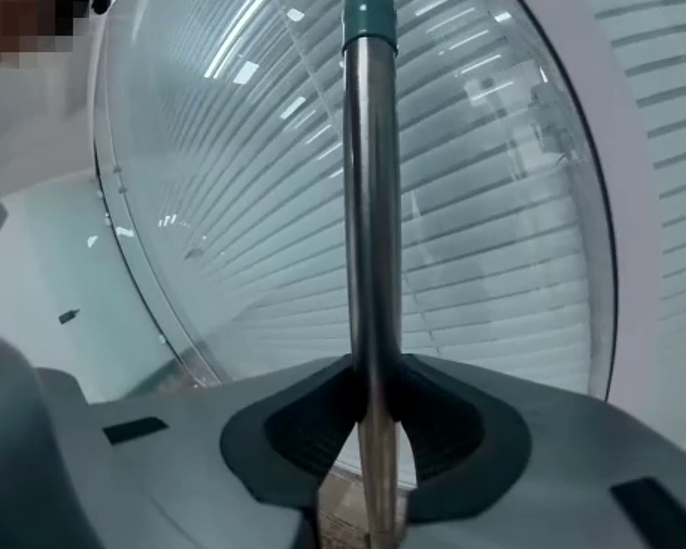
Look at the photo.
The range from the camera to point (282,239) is 0.272 meters.
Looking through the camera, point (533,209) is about 0.121 meters away.
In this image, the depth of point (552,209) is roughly 0.113 meters.
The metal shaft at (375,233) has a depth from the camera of 0.084 meters.
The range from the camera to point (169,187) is 0.410 meters.
